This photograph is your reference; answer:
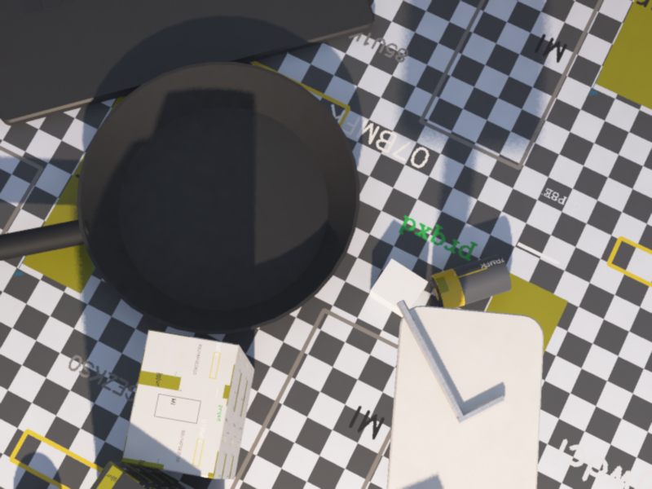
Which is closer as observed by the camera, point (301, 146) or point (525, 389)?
point (525, 389)

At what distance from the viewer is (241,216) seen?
3.020 feet

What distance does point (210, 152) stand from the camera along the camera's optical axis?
3.063 feet

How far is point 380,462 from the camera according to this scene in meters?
0.877

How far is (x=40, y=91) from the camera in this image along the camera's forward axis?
93.8 centimetres

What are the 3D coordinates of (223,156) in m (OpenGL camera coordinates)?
(-0.092, 0.079, -0.933)

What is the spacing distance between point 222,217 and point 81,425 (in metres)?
0.216

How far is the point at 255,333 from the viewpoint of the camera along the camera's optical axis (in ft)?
2.957

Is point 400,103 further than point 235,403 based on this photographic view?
Yes

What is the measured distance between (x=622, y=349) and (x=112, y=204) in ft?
1.510

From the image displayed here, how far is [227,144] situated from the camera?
935 mm

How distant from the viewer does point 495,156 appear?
937mm

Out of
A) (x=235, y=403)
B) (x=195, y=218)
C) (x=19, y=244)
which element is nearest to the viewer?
(x=235, y=403)

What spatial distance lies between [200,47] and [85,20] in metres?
0.108

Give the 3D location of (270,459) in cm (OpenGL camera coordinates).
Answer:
(-4.6, -18.1, -87.7)

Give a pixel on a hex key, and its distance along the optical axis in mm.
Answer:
(440,375), 637 mm

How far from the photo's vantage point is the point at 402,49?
37.80 inches

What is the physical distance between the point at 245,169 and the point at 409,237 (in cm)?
15.8

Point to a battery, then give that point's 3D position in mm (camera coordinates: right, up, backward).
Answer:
(471, 282), at (123, -32, -878)
